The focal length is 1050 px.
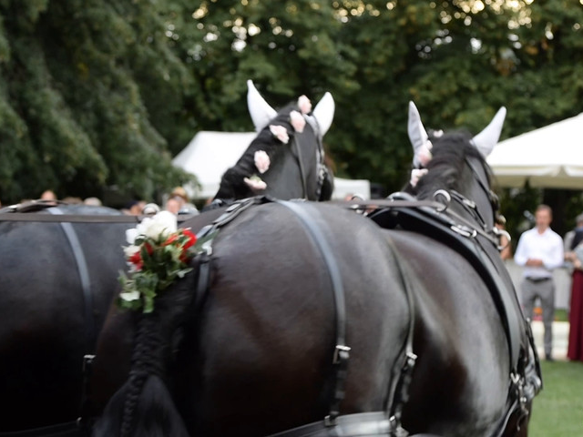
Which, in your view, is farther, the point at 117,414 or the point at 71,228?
the point at 71,228

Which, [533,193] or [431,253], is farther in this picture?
[533,193]

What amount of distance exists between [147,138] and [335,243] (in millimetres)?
15357

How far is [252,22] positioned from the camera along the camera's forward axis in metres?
24.8

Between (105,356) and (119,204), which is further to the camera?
(119,204)

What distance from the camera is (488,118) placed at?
24294 millimetres

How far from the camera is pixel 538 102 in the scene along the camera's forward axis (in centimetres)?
2508

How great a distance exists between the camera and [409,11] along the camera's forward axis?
25.3 m

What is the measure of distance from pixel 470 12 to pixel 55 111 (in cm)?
1402

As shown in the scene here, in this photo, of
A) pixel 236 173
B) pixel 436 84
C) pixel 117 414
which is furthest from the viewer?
pixel 436 84

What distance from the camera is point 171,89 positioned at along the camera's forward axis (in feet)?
67.5

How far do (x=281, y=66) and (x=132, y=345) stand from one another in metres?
21.9

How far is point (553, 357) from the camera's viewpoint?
13.7m

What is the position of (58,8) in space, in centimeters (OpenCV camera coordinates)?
(-356, -321, 1618)

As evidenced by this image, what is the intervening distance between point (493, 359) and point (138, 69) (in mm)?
15589

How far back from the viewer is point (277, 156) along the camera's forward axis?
481 cm

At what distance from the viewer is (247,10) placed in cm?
2473

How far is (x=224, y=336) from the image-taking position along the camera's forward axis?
124 inches

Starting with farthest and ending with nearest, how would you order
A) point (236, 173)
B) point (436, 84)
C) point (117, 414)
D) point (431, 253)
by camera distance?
point (436, 84), point (236, 173), point (431, 253), point (117, 414)

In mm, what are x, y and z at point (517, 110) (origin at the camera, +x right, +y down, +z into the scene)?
(5507, -2626, 25511)

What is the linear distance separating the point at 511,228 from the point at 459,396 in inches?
1006

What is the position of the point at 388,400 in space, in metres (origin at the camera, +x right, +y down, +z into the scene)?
(0.31, 0.58, 3.35)

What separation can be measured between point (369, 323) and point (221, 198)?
1568 mm
